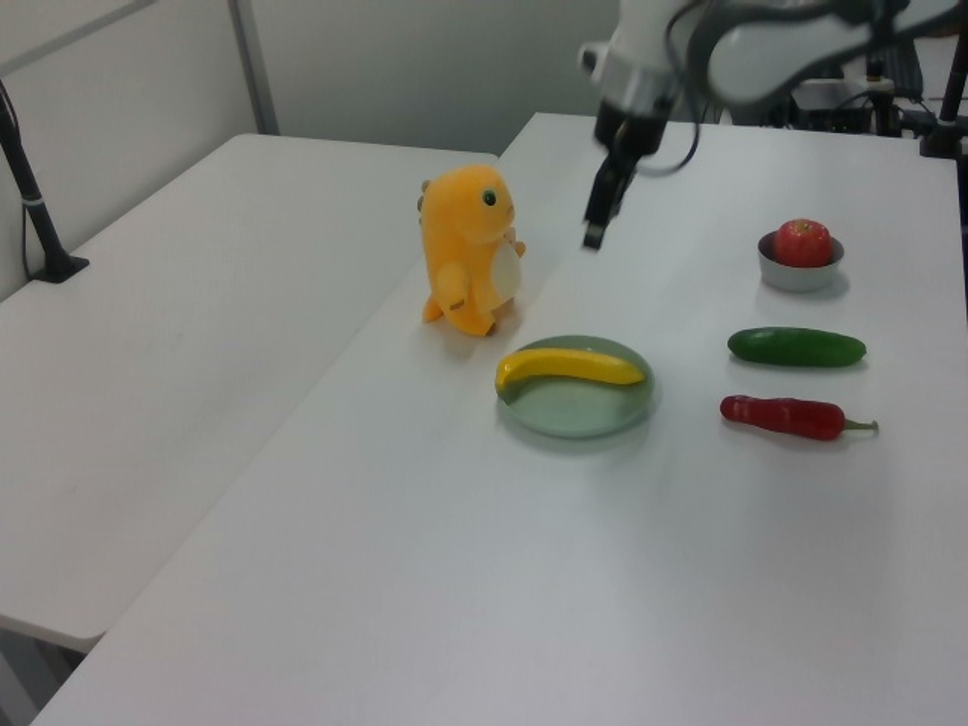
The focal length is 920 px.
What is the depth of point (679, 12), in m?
0.881
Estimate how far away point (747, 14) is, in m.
0.795
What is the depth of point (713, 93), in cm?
84.0
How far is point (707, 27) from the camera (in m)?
0.817
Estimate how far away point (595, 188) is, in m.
0.984
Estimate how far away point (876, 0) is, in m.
0.770
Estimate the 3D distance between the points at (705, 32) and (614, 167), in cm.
20.6
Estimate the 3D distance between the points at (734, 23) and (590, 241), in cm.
30.4
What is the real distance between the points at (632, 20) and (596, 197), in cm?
18.1
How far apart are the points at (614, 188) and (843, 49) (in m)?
0.264
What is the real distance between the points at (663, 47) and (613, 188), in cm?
14.9
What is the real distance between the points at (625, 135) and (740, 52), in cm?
18.9
